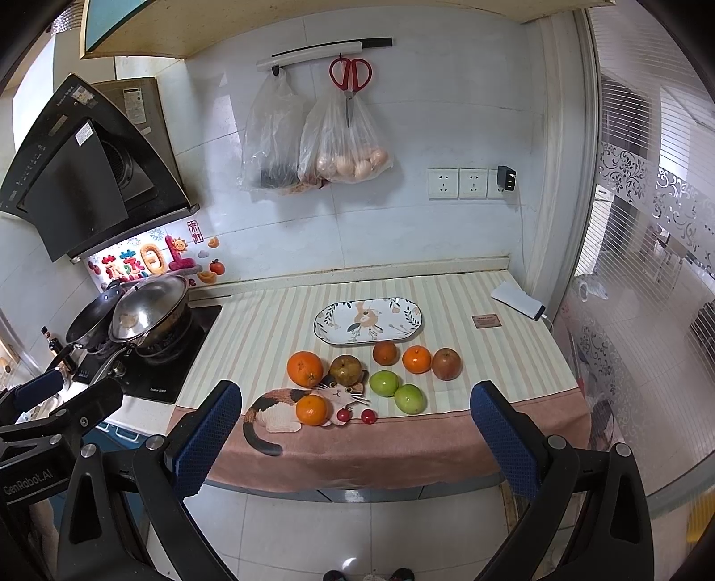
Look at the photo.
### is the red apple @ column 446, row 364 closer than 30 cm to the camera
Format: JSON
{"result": false}

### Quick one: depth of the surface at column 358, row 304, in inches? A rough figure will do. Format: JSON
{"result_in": 30}

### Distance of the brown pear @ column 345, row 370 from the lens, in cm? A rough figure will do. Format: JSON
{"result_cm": 55}

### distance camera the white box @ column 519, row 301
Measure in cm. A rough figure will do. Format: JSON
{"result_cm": 69}

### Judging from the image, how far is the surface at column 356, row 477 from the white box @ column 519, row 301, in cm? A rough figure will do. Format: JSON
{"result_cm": 62}

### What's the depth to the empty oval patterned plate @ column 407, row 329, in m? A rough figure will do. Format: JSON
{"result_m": 0.68}

